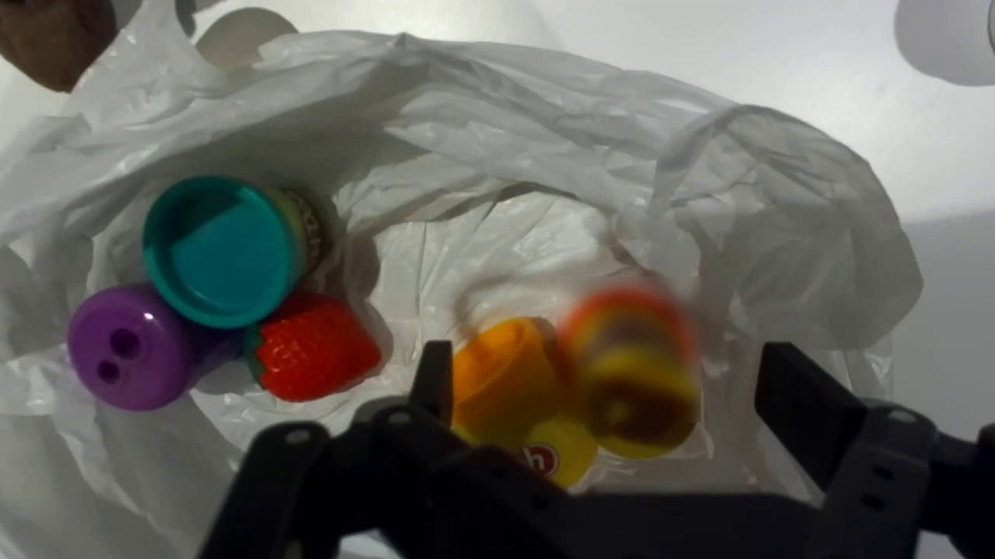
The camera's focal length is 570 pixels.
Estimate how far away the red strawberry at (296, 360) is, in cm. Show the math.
Physical span ≈ 4.3 cm
Edges: (263, 387), (354, 315)
Span in the image = √((354 - 263)² + (387 - 315)²) = 116 px
Depth = focal length · physical span / span in the image = 570 · 4.3 / 116 = 21.1 cm
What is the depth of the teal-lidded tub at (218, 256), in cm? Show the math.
Physical span ≈ 5.1 cm
Edges: (215, 328), (244, 181)
Span in the image = √((244 - 215)² + (328 - 181)²) = 150 px
Depth = focal length · physical span / span in the image = 570 · 5.1 / 150 = 19.4 cm
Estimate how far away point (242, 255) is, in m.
0.191
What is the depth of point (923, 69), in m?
0.203
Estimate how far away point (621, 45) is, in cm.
21.2
